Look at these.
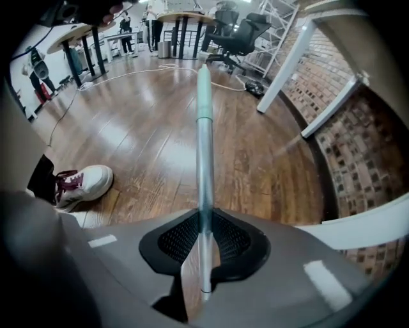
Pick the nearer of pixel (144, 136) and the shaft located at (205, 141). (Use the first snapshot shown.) The shaft located at (205, 141).
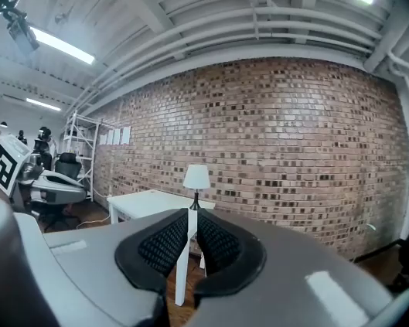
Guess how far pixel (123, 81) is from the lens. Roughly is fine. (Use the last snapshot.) 1703 mm.
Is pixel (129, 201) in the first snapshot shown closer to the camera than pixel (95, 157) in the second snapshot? Yes.
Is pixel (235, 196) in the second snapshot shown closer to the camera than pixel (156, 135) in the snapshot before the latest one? No.
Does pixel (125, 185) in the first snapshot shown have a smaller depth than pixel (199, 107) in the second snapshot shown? Yes.
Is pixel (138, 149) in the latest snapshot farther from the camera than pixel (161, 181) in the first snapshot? Yes.
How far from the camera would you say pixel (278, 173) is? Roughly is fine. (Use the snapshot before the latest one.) 369 mm.
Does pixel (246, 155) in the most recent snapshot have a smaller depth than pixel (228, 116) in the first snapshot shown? No.
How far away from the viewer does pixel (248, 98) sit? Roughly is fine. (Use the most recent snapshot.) 1065 mm.
